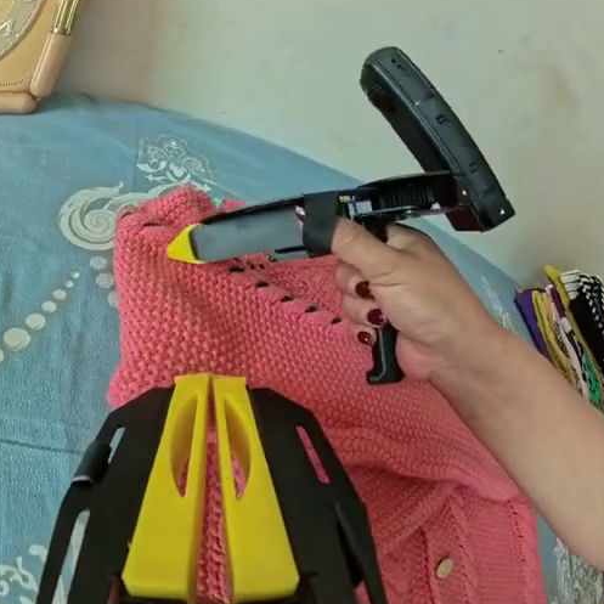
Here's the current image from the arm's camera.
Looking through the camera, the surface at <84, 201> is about 30.3 cm away.
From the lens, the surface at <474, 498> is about 32.8 cm away.
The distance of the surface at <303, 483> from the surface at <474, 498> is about 36.2 cm.
